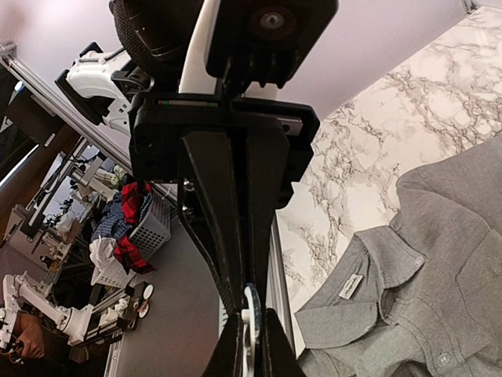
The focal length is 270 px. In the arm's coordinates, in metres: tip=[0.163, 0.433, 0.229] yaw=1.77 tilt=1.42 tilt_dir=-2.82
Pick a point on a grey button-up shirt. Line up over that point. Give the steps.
Grey button-up shirt: pixel (409, 304)
Where the gripper would land: (364, 368)
Gap right in the picture: about 0.048 m
Gap up in the picture: about 0.034 m
Picture right, in the arm's axes = (cos(yaw), sin(yaw)) = (cos(1.77), sin(1.77)) = (-0.198, 0.980)
Picture up, in the arm's axes = (-sin(yaw), cos(yaw)) = (-0.980, -0.198)
Move = gap right * picture right + gap up * picture up = 0.048 * (-0.198, 0.980) + 0.034 * (-0.980, -0.198) = (-0.043, 0.040) m
Goal = tip + move = (0.163, 0.433) + (-0.043, 0.040) = (0.120, 0.473) m
Length of the move = sqrt((-0.043)^2 + 0.040^2) = 0.059 m
Lined up before moving (within 0.02 m)? 0.059 >= 0.02, so no
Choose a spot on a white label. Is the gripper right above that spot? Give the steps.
White label: pixel (351, 286)
Where the gripper would land: (364, 368)
Gap right in the picture: about -0.013 m
Gap up in the picture: about 0.115 m
Picture right, in the arm's axes = (cos(yaw), sin(yaw)) = (cos(1.77), sin(1.77)) = (-0.198, 0.980)
Picture up, in the arm's axes = (-sin(yaw), cos(yaw)) = (-0.980, -0.198)
Move = gap right * picture right + gap up * picture up = -0.013 * (-0.198, 0.980) + 0.115 * (-0.980, -0.198) = (-0.110, -0.036) m
Goal = tip + move = (0.163, 0.433) + (-0.110, -0.036) = (0.053, 0.397) m
Length of the move = sqrt((-0.110)^2 + (-0.036)^2) = 0.116 m
Lined up (within 0.02 m)? 0.116 >= 0.02, so no
